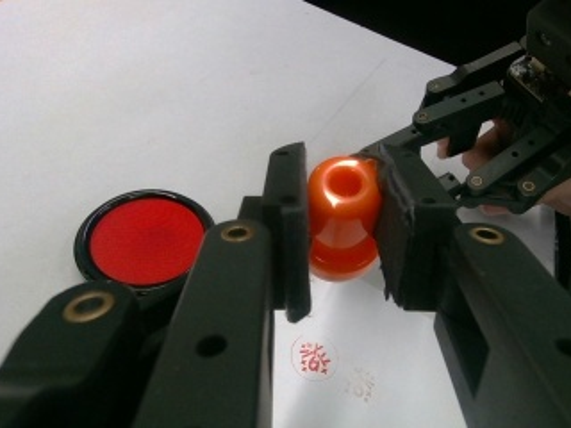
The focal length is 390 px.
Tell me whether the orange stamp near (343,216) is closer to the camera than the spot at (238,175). yes
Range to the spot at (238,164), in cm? Close to 27.1 cm.
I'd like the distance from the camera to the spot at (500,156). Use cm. 17.6 cm from the camera.
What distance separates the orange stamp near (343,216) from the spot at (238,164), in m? approx 0.185 m
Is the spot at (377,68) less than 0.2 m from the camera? no
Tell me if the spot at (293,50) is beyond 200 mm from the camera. yes
